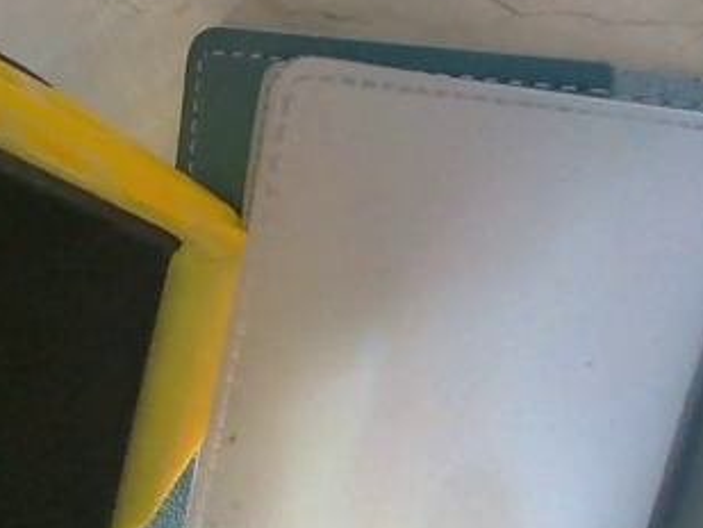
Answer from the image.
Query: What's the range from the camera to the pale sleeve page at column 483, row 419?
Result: 11.8 centimetres, roughly.
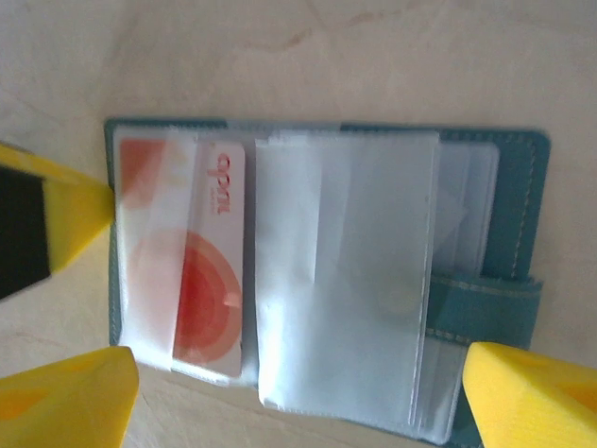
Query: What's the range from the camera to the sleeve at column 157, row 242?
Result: 13.9 centimetres, roughly.
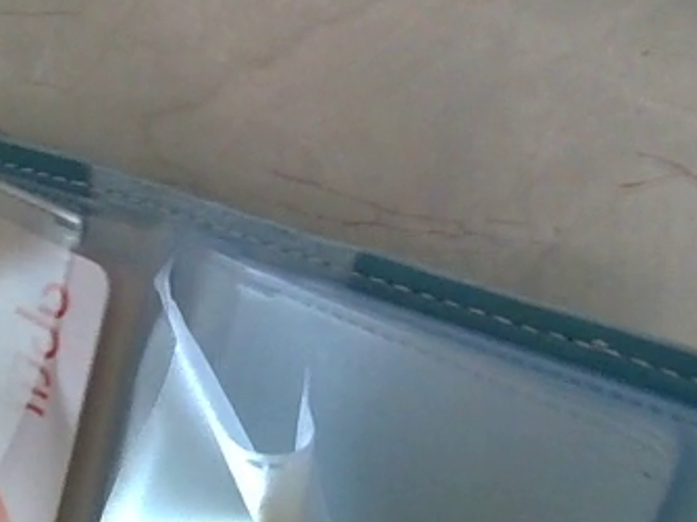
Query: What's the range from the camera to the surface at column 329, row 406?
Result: 12.0 centimetres, roughly.
